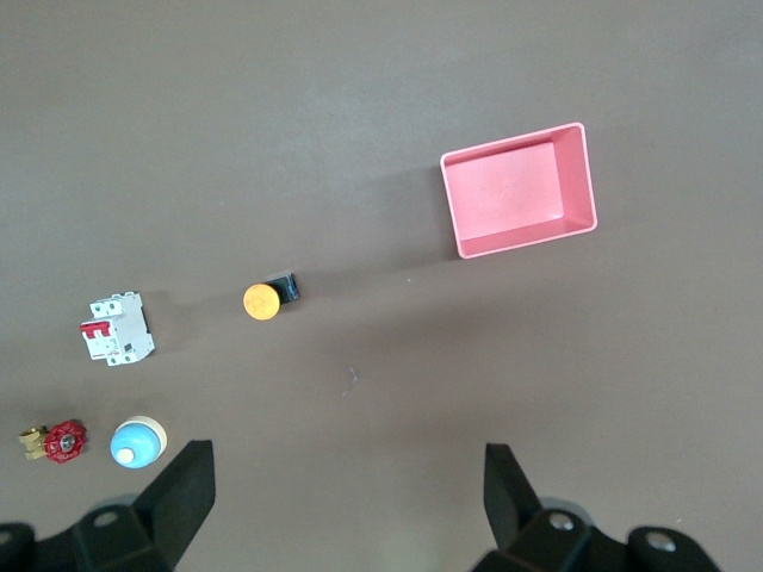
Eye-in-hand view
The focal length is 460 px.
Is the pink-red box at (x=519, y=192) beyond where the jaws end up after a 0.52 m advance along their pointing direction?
No
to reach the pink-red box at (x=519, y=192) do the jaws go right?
Yes
